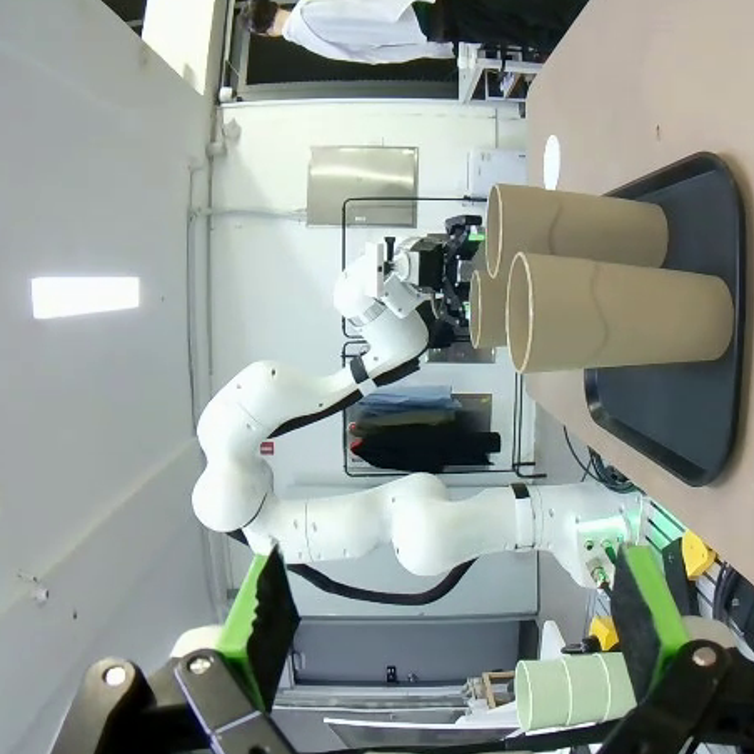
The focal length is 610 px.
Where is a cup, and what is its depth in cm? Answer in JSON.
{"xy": [578, 312], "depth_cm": 38.8}
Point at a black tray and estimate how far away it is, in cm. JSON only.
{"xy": [674, 412], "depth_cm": 50.8}
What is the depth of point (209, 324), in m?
4.15
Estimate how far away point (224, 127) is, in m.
4.03
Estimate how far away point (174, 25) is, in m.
3.57
